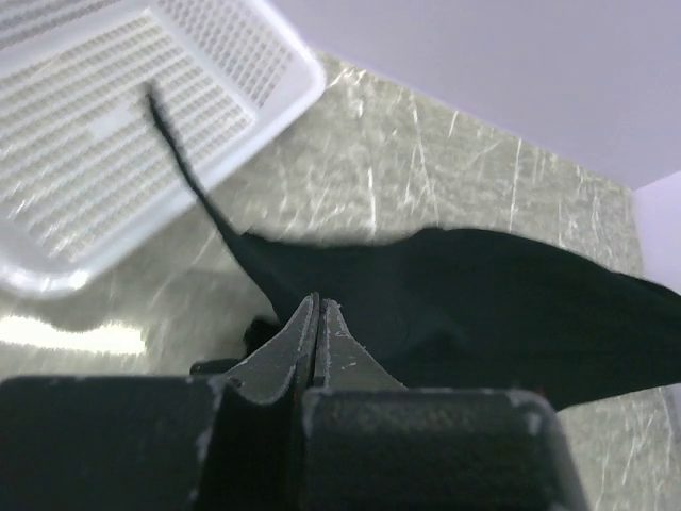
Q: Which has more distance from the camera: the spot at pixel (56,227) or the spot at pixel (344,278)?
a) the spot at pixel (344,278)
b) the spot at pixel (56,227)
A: a
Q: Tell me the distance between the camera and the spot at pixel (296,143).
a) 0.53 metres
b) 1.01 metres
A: a
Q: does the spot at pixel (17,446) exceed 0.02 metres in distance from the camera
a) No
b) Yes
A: b
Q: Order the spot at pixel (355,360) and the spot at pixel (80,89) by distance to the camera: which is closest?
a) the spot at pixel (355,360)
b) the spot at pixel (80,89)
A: a
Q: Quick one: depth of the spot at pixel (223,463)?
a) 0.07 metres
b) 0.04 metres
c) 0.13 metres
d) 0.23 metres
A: b
